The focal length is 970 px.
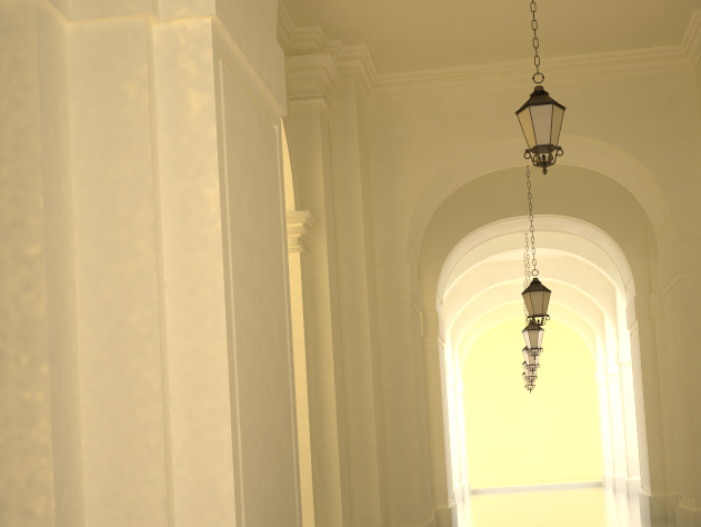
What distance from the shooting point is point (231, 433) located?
4.69 metres

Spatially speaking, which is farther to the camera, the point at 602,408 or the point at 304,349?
the point at 602,408

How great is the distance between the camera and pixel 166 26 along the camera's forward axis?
514cm

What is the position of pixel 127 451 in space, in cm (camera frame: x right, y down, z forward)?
(-106, 90, 466)

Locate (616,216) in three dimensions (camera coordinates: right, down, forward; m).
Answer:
(4.79, -0.86, 17.51)

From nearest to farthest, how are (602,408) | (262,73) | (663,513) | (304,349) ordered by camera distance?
(262,73)
(304,349)
(663,513)
(602,408)

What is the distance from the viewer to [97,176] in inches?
195

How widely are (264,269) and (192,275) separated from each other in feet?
2.73

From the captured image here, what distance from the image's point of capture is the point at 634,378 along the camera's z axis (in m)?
17.9

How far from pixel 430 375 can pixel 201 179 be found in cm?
1300

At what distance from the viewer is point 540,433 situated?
126 feet

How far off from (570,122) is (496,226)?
501 centimetres

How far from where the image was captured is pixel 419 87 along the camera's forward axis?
1372cm

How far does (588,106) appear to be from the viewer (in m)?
13.4

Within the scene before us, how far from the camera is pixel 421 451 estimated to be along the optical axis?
521 inches

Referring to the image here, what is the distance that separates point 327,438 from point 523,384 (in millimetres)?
28648

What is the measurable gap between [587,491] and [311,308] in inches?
784

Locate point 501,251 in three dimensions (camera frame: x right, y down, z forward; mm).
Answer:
(3569, -277, 23036)

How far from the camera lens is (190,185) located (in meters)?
4.96

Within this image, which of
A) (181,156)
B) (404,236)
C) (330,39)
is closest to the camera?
(181,156)

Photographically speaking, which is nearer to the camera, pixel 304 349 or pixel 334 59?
pixel 304 349

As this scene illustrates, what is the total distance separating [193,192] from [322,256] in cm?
685

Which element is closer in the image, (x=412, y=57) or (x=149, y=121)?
(x=149, y=121)
